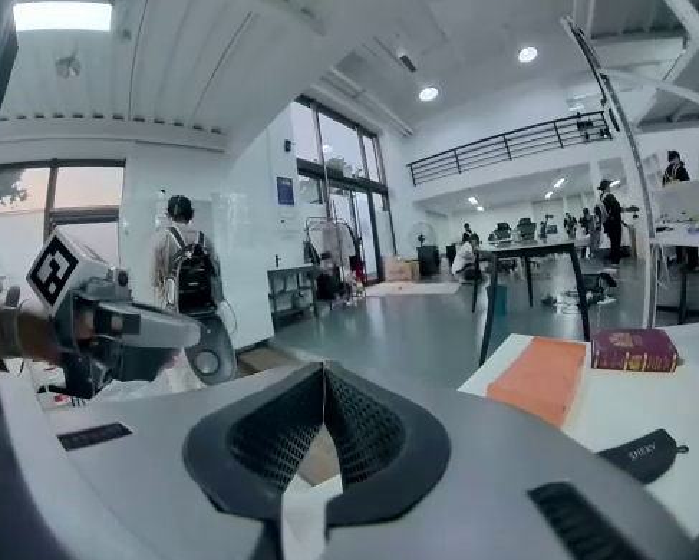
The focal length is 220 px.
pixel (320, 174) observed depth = 370 cm.
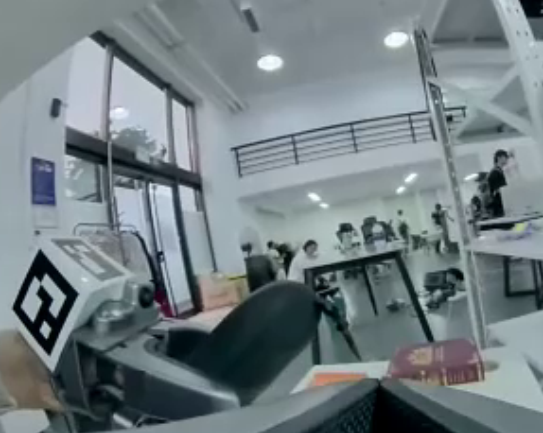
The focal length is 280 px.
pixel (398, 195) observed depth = 538 cm.
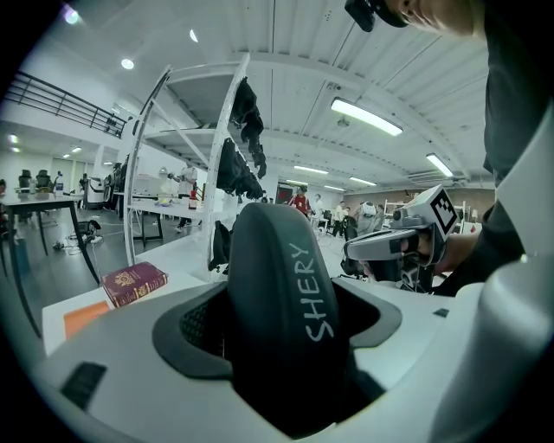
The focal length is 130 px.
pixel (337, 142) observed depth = 311 cm.
